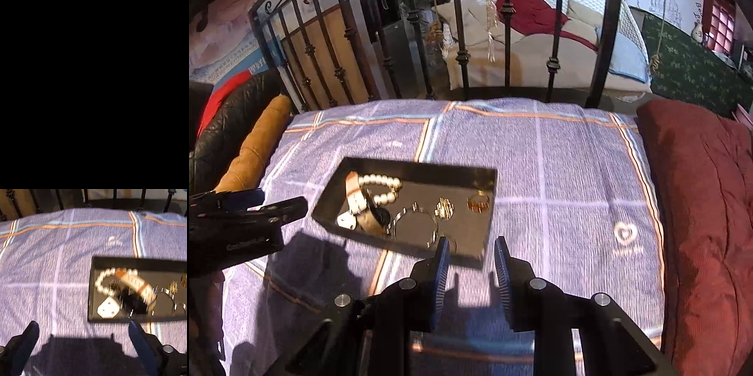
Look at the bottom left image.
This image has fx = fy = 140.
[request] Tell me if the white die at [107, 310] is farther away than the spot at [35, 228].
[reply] No
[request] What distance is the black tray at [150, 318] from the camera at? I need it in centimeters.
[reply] 17
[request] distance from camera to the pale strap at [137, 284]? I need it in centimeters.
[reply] 17
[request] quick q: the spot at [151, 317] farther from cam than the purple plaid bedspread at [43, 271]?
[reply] No
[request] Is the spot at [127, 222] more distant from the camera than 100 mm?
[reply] Yes
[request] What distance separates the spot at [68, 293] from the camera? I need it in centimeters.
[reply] 23
